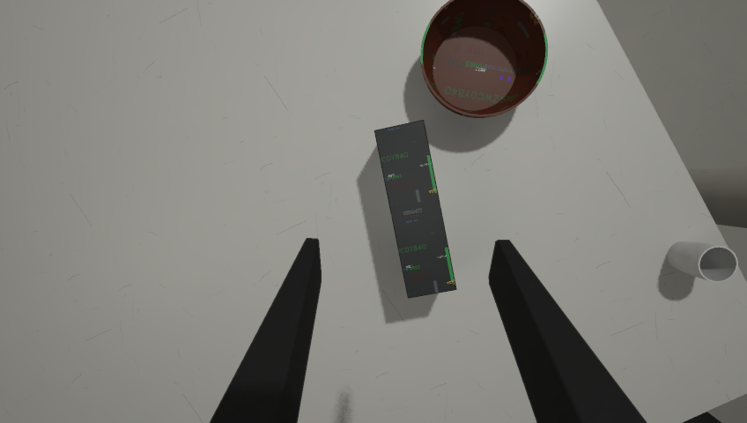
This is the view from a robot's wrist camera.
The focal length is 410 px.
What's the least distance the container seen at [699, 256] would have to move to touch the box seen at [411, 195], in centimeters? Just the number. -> 19.7
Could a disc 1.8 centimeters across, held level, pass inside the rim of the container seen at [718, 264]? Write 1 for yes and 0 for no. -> 1
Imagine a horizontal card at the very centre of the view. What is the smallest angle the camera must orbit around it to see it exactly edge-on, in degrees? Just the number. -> 84
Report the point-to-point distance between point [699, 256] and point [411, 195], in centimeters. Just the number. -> 24.1
